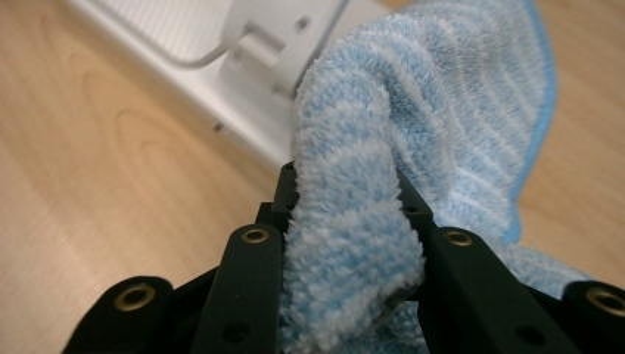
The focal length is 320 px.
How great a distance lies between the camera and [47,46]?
0.163 meters

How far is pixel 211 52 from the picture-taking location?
17.4 cm

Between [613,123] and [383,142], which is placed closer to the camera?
[383,142]

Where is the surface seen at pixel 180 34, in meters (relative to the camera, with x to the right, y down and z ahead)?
(-0.073, -0.079, 0.176)

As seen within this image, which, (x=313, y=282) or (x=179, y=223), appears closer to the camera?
(x=313, y=282)

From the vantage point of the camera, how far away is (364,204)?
74 mm

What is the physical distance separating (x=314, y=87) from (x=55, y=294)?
124 millimetres

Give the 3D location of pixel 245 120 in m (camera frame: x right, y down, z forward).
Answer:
(-0.033, -0.028, 0.161)

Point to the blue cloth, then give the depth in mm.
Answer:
(444, 120), 108 mm

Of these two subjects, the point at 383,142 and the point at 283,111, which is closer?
the point at 383,142

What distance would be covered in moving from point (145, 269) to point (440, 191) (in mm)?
118

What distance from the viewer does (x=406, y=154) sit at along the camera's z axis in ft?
0.348

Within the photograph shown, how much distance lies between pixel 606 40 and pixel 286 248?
282 mm

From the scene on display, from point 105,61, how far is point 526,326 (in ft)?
0.652

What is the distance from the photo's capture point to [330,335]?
6.1cm

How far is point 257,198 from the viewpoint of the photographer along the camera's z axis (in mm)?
145

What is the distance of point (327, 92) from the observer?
8.5 centimetres

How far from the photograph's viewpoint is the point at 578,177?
0.566 ft
